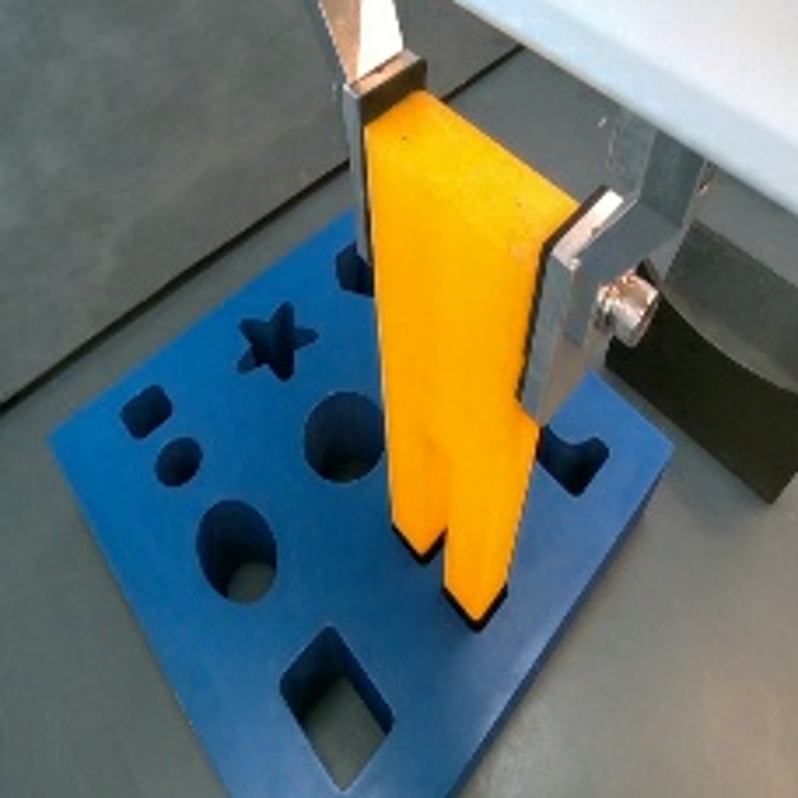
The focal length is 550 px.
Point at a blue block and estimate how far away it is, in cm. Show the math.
Pixel: (232, 446)
Edges: (98, 399), (526, 678)
Span in pixels = √((526 − 98)² + (678 − 399)²) = 511 px
True span ≈ 23.6 cm
Depth = focal length × true span ÷ span in pixels = 550 × 23.6 ÷ 511 = 25.4 cm
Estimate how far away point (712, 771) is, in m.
0.252
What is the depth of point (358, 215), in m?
0.151
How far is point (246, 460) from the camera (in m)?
0.268
